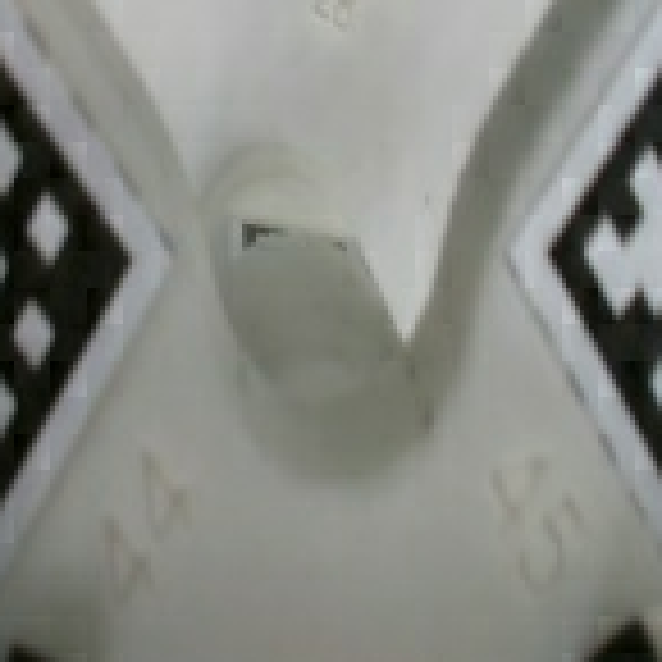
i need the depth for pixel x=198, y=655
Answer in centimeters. 6.2 cm from the camera.
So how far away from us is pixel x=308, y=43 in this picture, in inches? It's roughly 5.8 in from the lens.
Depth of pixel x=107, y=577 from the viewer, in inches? I'd say 2.3 in.
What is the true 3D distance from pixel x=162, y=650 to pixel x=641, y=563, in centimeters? approx 4.1 cm
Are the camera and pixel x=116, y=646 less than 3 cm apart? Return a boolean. False
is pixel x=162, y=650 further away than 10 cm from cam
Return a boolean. False
